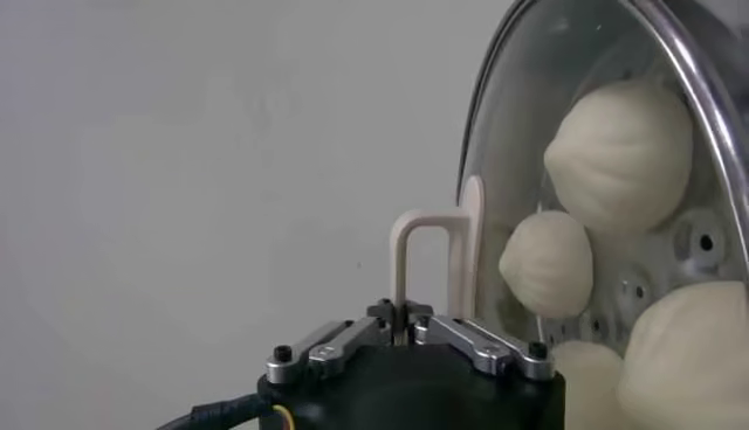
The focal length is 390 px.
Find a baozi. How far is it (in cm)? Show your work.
Location: (547, 257)
Endpoints: (499, 264), (591, 264)
Span in the image = 591 − 499 = 92 px
Actual span ≈ 6.3 cm
Depth = focal length × actual span ÷ span in the image = 390 × 6.3 ÷ 92 = 26.7 cm
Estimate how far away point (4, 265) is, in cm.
52.1
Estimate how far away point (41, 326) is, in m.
0.53
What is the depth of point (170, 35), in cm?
50.0
